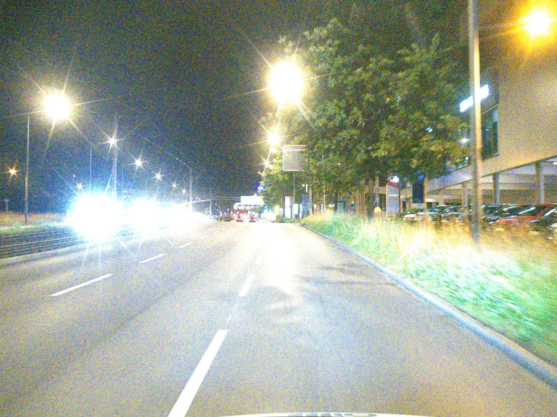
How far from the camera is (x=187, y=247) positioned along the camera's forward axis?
2148 centimetres

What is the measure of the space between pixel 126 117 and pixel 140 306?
98.6ft

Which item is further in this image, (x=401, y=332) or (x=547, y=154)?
(x=547, y=154)

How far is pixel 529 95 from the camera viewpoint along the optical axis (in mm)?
30016

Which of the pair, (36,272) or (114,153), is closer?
(36,272)

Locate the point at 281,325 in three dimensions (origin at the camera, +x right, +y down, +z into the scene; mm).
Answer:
(43, 1475, 7466)

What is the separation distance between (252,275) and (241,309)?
436cm

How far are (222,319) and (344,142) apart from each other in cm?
2007

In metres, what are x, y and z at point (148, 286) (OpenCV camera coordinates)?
(-2.49, 1.43, 10.92)

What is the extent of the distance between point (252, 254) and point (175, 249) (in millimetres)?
3239

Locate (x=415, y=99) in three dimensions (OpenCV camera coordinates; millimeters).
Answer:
(4202, -3166, 16993)

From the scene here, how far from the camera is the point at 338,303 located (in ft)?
29.6

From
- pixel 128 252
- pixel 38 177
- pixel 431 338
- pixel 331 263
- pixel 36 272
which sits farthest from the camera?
pixel 38 177

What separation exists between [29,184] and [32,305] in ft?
221

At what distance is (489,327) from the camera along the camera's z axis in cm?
683

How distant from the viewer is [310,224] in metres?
45.7

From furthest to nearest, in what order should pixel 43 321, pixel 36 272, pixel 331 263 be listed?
pixel 331 263 > pixel 36 272 > pixel 43 321

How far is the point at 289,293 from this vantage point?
10246mm

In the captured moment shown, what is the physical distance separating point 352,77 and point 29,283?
14.7 metres

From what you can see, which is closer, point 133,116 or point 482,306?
point 482,306

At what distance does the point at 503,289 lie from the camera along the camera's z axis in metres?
7.82

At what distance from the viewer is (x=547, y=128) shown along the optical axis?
2805 centimetres

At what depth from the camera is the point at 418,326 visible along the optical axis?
7.35 metres
